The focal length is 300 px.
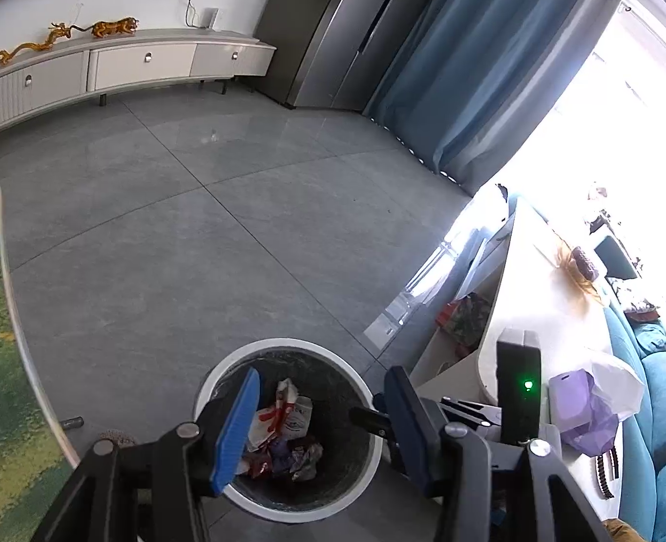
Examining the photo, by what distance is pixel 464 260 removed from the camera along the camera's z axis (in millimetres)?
1403

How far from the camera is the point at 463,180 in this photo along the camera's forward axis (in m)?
2.104

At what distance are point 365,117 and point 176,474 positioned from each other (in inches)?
105.49

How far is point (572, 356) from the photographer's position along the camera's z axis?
1.506 feet

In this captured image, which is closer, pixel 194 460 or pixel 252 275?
pixel 194 460

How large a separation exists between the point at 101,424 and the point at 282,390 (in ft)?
1.250

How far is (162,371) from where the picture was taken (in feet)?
1.717

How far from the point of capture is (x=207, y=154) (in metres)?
1.082

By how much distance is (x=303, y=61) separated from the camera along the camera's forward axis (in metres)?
1.528

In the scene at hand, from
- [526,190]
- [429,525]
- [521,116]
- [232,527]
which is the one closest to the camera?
[232,527]

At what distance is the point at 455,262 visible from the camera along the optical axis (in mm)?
1343

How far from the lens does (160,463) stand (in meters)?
0.056

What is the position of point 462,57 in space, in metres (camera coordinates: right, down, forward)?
(0.921, -1.525, 1.582)

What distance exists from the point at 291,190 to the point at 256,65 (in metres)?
1.164

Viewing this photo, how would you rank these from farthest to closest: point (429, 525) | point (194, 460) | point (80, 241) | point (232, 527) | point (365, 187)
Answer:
point (365, 187), point (80, 241), point (429, 525), point (232, 527), point (194, 460)

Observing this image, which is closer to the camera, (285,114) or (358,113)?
(285,114)

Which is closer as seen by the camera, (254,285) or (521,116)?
(254,285)

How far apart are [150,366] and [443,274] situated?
43.97 inches

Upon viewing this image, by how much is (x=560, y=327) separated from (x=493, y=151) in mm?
1799

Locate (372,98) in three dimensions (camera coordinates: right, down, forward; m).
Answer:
(0.337, -1.452, 2.211)

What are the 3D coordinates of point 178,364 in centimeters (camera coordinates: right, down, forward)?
(-32.6, 19.2, 55.0)

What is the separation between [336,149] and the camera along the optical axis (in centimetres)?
157.6

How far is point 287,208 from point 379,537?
102.8cm
